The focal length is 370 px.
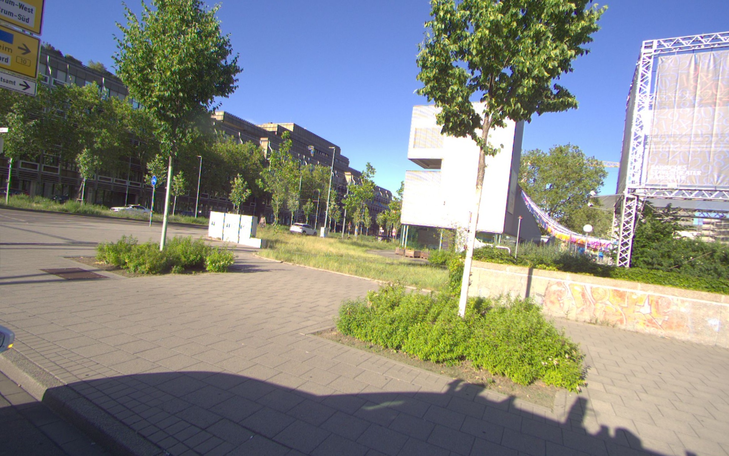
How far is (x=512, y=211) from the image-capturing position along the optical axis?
33761 mm

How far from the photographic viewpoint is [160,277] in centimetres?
742

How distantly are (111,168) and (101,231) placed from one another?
42381 mm

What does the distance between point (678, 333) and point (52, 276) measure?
11.4m

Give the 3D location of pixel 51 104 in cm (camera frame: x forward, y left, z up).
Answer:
(4821, 4045, 1651)

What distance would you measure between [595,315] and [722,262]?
8.50m

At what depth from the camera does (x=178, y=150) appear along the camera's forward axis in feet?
28.8

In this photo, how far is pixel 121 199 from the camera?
69.5m

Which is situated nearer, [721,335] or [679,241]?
[721,335]

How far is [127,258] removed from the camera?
25.1 ft

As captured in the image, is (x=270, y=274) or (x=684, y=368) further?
(x=270, y=274)

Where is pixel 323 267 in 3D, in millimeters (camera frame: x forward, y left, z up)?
(11340, 1282, -856)

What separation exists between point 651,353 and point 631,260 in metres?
9.11

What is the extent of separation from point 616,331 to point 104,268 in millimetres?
10354

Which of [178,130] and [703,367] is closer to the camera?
[703,367]

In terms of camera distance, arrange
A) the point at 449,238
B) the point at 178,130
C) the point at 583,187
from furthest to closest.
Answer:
the point at 583,187
the point at 449,238
the point at 178,130

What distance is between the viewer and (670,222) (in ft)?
46.0

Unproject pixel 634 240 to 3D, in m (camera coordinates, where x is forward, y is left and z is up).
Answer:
(14.49, -10.38, -0.10)

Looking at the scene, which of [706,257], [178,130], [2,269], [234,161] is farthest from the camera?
[234,161]

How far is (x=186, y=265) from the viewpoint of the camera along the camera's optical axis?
27.4 feet

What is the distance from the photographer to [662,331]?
7.14 meters

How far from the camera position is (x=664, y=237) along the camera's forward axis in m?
13.9

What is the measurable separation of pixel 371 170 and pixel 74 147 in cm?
3993
